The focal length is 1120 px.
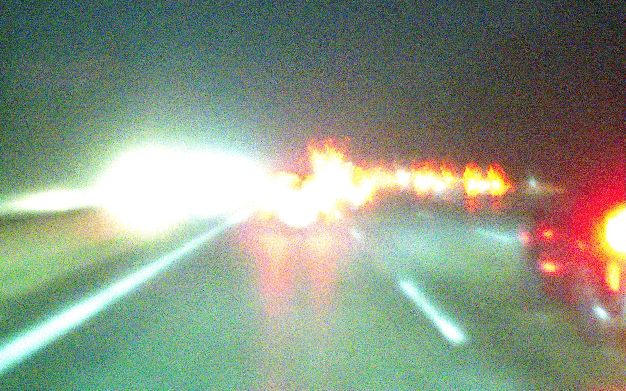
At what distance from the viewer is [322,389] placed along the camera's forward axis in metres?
8.18

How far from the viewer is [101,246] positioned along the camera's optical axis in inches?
801

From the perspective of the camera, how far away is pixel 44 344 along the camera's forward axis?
10.4 m

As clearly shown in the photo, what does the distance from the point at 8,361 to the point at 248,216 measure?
63.6 feet

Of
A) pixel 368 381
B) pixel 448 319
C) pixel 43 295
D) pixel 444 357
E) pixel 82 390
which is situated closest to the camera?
pixel 82 390

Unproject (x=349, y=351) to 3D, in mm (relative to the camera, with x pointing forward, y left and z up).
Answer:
(10061, -344, -1431)

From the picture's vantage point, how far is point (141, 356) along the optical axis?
9480 mm

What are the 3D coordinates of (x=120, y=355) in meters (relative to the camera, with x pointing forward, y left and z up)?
(9.64, 1.64, -1.41)

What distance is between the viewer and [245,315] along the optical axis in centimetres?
1223

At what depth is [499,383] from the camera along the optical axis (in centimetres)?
855

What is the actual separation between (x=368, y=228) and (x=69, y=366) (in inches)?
786

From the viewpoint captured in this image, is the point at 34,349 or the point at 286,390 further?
the point at 34,349

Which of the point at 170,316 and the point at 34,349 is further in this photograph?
the point at 170,316

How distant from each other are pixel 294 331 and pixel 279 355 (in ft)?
4.48

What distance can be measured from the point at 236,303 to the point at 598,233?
4817 millimetres

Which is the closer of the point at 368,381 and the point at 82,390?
the point at 82,390

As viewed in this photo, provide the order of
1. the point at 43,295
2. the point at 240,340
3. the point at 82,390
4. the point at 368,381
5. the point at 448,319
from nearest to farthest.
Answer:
the point at 82,390, the point at 368,381, the point at 240,340, the point at 448,319, the point at 43,295

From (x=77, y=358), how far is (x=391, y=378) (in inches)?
107

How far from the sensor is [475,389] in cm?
827

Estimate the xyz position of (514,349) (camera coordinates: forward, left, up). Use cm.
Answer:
(1023, -187, -143)

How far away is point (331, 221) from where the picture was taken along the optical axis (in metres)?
28.7

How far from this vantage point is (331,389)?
26.7ft

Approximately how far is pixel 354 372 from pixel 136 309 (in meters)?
4.51
